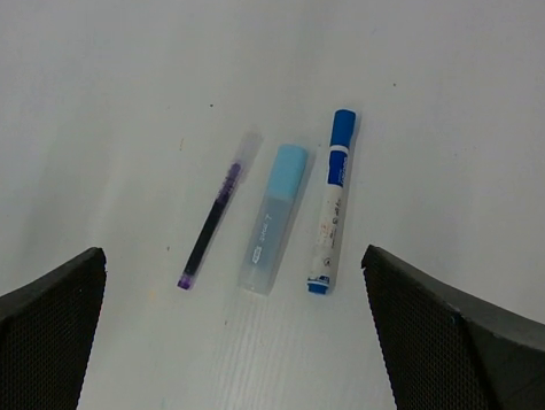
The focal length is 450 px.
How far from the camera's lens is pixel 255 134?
38.7 cm

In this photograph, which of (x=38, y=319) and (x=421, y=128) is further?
(x=421, y=128)

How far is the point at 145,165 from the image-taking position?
16.21 inches

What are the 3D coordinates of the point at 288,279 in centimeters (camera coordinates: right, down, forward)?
(1.1, 5.5, 33.8)

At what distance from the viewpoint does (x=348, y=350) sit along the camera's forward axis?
31.0 centimetres

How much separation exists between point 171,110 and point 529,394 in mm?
397

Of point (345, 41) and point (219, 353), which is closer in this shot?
point (219, 353)

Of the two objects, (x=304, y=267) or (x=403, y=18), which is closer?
(x=304, y=267)

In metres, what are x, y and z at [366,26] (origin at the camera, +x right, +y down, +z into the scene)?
(0.081, -0.154, 0.391)

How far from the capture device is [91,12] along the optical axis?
0.510 m

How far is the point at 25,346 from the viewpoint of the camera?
0.298 ft

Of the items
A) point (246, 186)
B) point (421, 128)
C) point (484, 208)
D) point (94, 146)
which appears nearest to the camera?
point (484, 208)

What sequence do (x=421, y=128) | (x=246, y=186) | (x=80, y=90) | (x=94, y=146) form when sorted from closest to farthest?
1. (x=421, y=128)
2. (x=246, y=186)
3. (x=94, y=146)
4. (x=80, y=90)

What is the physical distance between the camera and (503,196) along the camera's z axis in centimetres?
31.5

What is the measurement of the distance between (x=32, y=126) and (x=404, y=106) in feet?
1.269

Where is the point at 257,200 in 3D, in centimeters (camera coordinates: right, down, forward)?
(-1.3, -0.4, 36.6)

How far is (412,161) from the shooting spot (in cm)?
34.1

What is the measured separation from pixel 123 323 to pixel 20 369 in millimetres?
293

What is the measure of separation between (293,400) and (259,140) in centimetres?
20.4

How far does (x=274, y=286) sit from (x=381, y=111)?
0.160 meters

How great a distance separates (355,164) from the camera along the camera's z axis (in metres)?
0.352

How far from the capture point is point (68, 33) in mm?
509

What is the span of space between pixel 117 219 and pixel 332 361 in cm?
22.3
